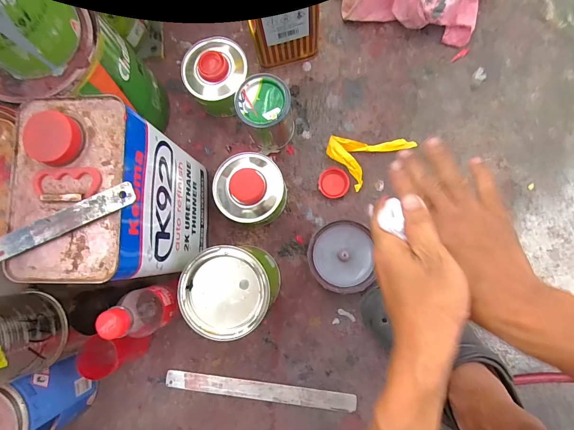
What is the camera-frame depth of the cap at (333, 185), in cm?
52.0
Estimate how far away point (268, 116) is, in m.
0.459
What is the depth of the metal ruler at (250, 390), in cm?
49.6
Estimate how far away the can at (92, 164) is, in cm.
38.8
